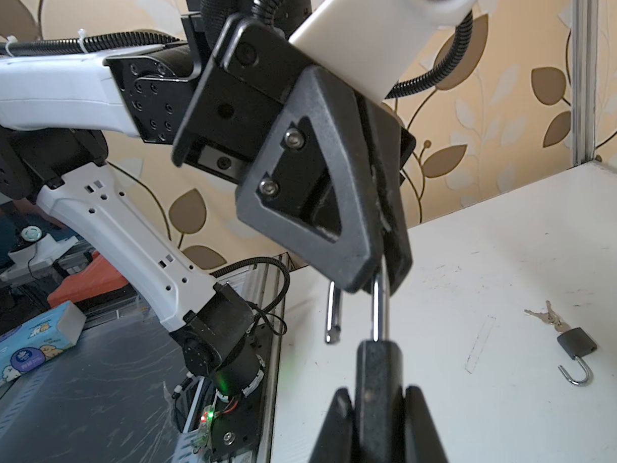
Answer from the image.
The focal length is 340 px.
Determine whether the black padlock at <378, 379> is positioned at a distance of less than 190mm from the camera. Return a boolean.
true

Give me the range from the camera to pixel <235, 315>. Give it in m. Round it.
around 0.48m

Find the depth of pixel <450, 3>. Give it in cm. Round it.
around 12cm

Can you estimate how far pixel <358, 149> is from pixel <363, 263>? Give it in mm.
around 40mm

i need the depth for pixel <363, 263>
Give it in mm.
around 92mm

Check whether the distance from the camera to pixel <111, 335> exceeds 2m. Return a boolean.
false

